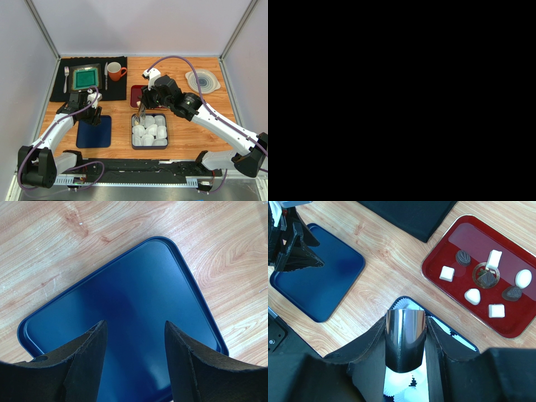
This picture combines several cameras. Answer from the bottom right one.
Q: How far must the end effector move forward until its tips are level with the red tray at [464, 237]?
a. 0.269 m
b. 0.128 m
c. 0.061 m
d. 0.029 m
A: a
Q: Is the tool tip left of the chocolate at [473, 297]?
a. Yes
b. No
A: a
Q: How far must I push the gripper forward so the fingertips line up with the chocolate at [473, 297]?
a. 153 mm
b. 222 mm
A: a
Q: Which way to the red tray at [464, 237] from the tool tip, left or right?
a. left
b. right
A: b
